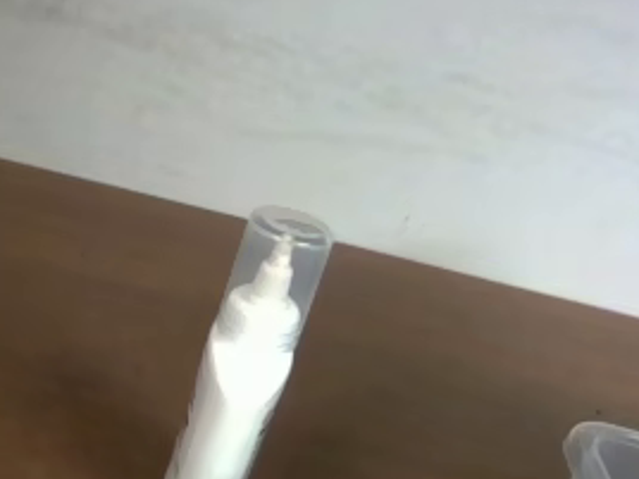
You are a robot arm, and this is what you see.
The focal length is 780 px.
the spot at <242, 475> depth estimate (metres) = 0.283
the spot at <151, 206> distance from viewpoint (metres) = 0.606
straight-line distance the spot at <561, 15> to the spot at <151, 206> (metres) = 0.321
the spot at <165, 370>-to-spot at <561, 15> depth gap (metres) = 0.181
